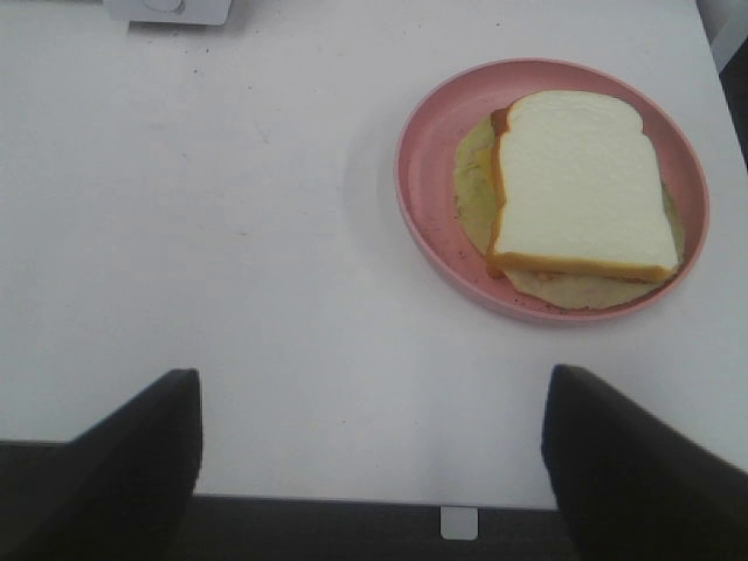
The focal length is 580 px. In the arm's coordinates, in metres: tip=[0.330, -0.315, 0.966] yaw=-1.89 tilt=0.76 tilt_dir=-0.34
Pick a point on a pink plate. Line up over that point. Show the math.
Pink plate: pixel (427, 175)
Where the gripper would land: (354, 467)
Offset right in the image ≈ 0.050 m
Offset up in the image ≈ 0.193 m
Image right, in the arm's axes = (cos(yaw), sin(yaw)) = (cos(-1.89), sin(-1.89)) = (-0.314, -0.949)
Image up, in the arm's axes = (-sin(yaw), cos(yaw)) = (0.949, -0.314)
Move = offset right × image right + offset up × image up = 0.050 × (-0.314, -0.949) + 0.193 × (0.949, -0.314) = (0.167, -0.108) m
Target = tip + move = (0.330, -0.315) + (0.167, -0.108) = (0.497, -0.423) m
Distance to move = √(0.167² + (-0.108)²) = 0.199 m
Lined up to begin with (within 0.02 m)? 0.199 ≥ 0.02, so no
